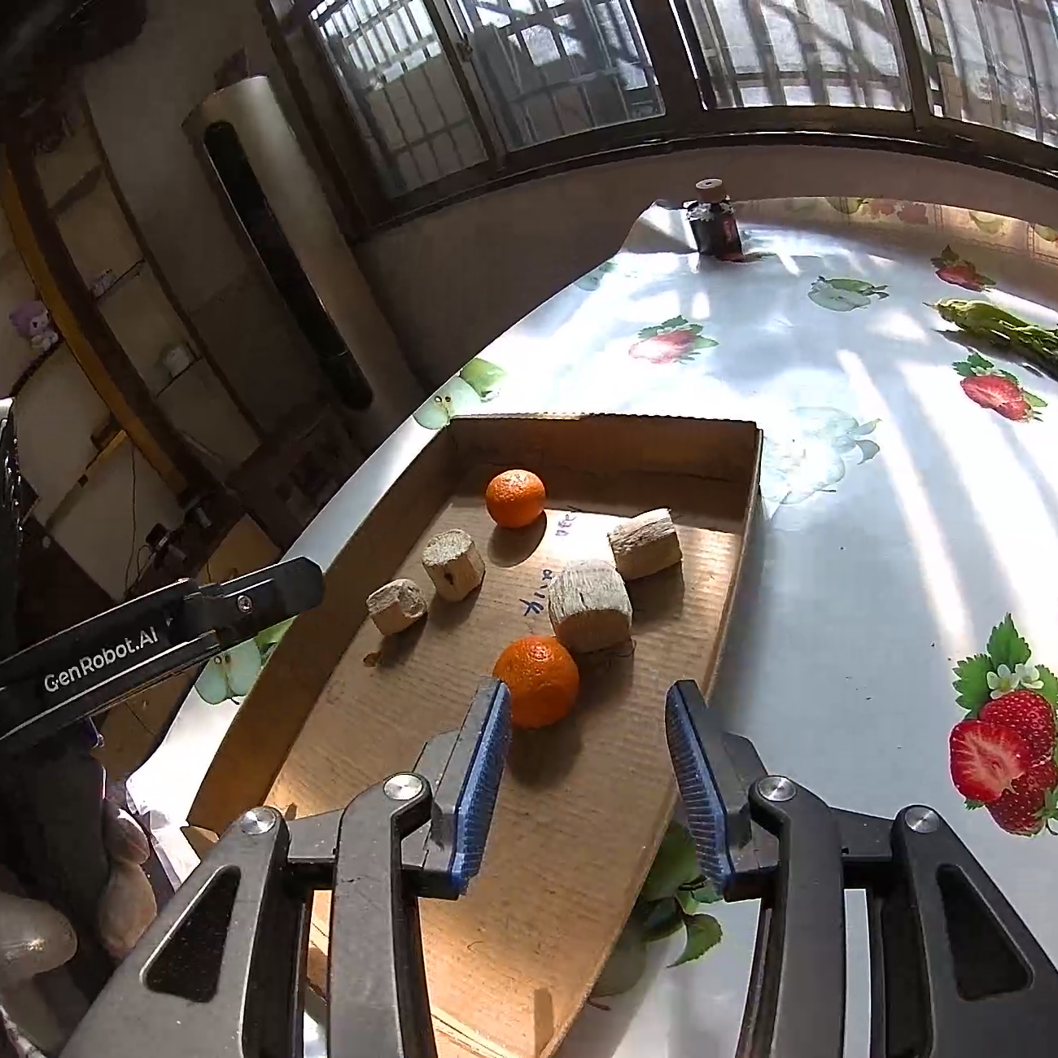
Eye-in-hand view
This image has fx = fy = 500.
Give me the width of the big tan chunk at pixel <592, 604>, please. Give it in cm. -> Maybe 3.3 cm.
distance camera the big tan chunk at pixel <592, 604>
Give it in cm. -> 19.5 cm from the camera.
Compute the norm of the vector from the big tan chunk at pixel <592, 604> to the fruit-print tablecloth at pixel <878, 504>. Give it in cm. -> The distance is about 15.8 cm.
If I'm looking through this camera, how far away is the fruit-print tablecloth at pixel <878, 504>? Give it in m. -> Approximately 0.224 m.
